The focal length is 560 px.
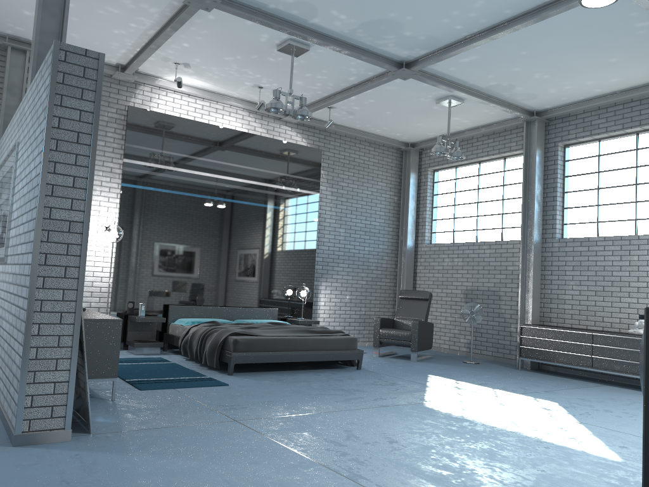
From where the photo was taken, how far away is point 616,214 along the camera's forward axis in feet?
26.6

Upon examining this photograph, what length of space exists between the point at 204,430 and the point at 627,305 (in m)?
6.23

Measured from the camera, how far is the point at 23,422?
3.38m

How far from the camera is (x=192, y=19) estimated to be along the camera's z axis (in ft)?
21.0

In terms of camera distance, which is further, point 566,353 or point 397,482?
point 566,353

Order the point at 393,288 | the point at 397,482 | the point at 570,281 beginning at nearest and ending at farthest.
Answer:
the point at 397,482 → the point at 570,281 → the point at 393,288

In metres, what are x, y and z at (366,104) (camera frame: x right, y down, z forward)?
(0.67, -2.22, 8.97)

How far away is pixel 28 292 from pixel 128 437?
1129mm

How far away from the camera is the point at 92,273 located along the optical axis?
310 inches

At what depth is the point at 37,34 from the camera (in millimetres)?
4758

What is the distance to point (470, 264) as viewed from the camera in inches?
392

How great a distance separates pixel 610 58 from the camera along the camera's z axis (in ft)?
22.3

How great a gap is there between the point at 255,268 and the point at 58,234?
5712 millimetres

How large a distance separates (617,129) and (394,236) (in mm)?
4457

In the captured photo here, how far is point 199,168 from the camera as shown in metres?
8.69

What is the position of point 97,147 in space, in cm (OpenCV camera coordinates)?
(-322, -136, 798)

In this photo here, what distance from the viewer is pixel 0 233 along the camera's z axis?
5.17 meters

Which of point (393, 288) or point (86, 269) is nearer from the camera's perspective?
point (86, 269)

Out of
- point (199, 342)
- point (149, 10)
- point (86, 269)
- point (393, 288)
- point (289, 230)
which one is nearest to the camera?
point (149, 10)

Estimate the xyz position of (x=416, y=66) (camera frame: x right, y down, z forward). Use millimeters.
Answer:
(1153, -2222, 7074)

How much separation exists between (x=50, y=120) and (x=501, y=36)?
4716 millimetres

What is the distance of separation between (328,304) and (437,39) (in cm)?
518

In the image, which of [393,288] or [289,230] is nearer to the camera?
[289,230]
